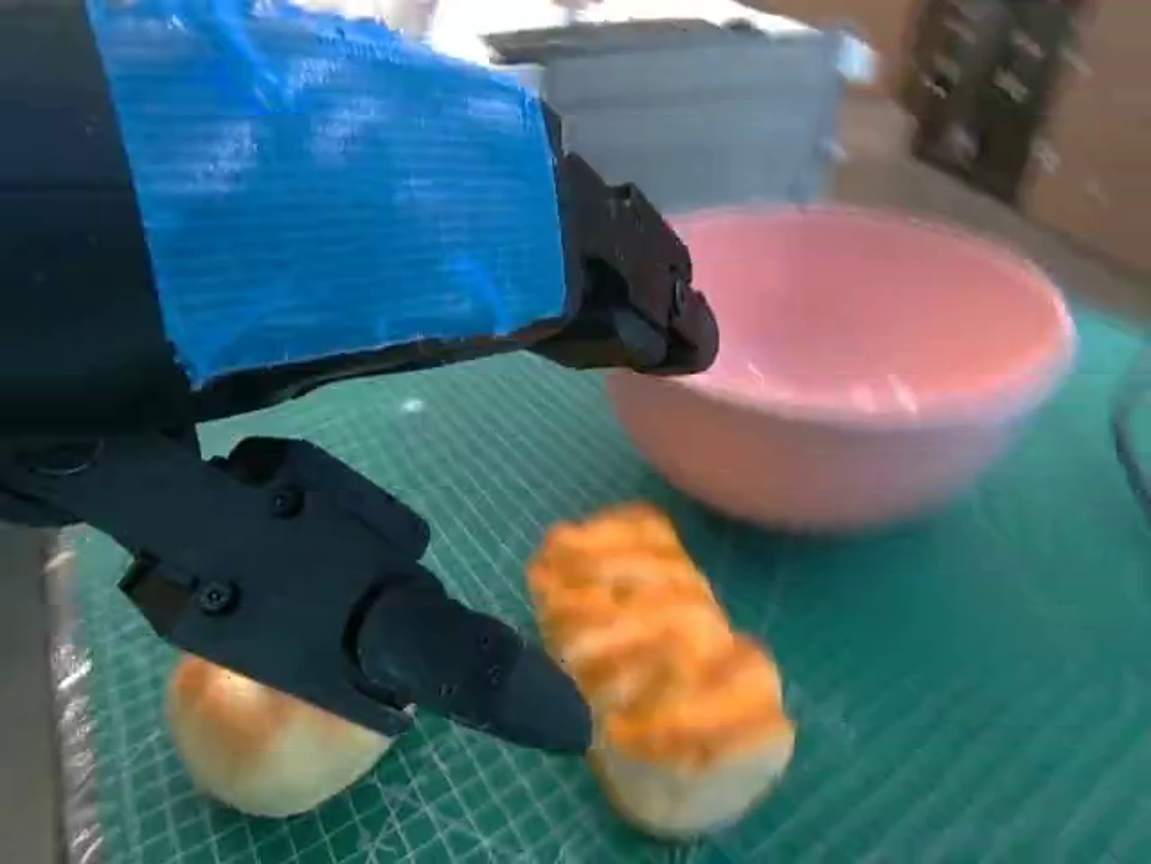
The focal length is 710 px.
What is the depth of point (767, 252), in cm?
38.6
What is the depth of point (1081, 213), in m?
2.26
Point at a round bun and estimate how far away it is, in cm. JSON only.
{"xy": [272, 758], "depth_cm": 19.7}
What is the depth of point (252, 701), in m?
0.20
